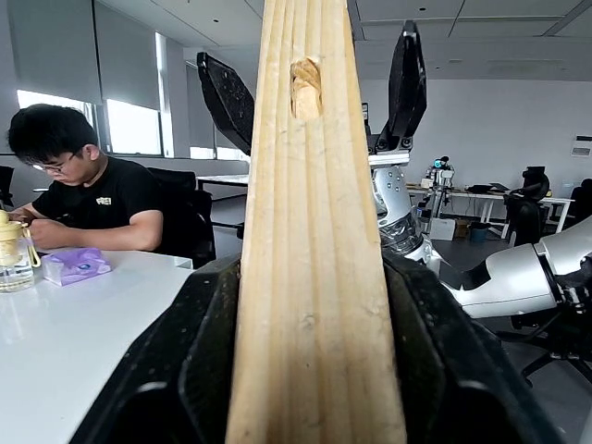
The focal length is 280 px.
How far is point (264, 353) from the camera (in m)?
0.06
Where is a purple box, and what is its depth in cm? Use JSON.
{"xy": [75, 266], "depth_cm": 71.3}
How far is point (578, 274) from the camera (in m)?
0.26
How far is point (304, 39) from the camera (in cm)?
10.1
